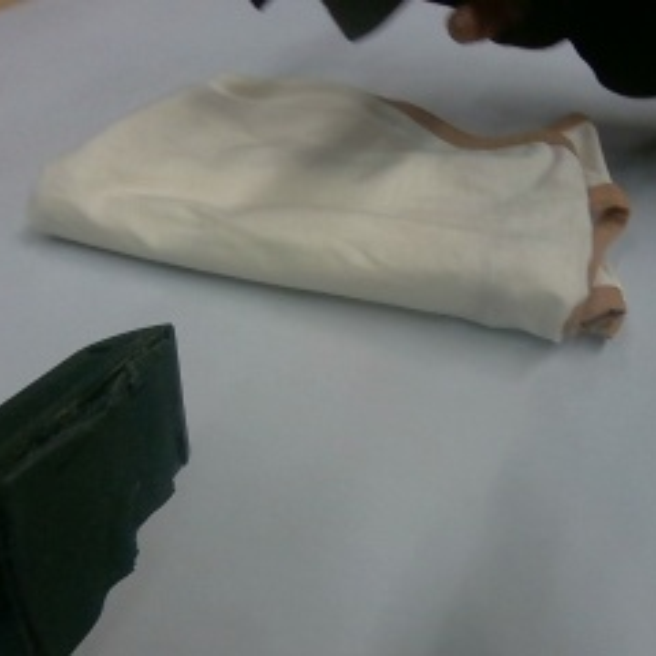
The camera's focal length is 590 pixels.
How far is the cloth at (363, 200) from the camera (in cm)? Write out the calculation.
Real span ≈ 22.9 cm
Endpoints: (59, 160), (620, 235)
Span in pixels = sqrt((620 - 59)^2 + (235 - 160)^2) = 566 px
Depth = focal length * real span / span in pixels = 590 * 22.9 / 566 = 23.9 cm
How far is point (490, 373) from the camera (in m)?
0.21
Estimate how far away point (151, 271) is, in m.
0.23
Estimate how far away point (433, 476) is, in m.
0.18
